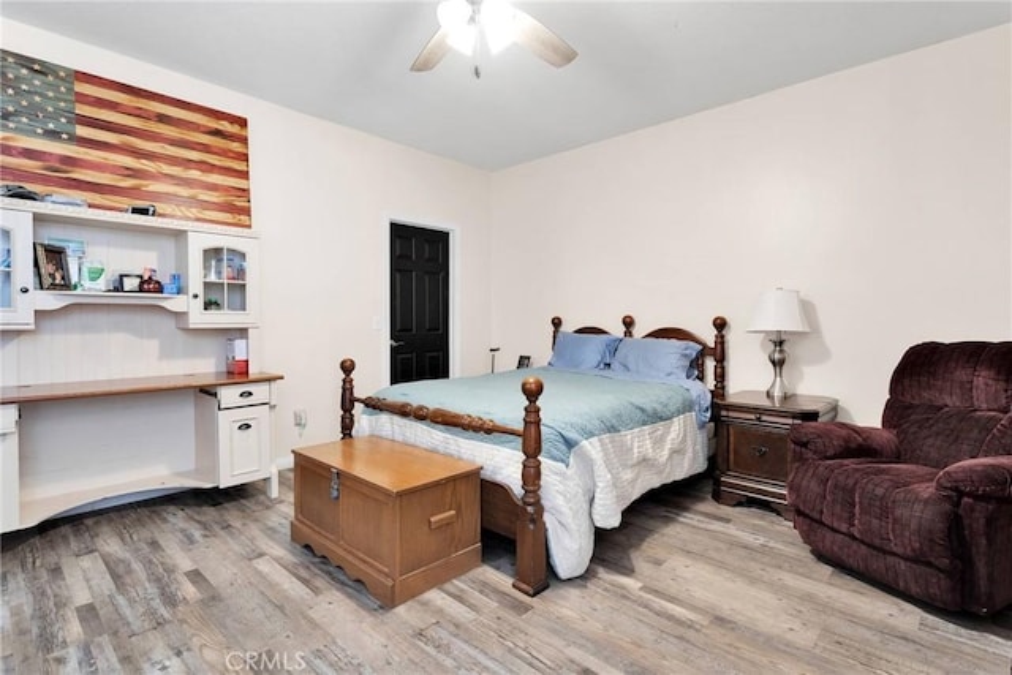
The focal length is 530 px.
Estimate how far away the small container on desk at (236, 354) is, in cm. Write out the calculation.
Opposite edges: (238, 337), (238, 375)
Physical size ≈ 25.0 cm
Size in the image = 375 − 337 = 38 px
Distance = focal length × physical size ÷ size in the image = 530 × 25.0 ÷ 38 = 348.7 cm
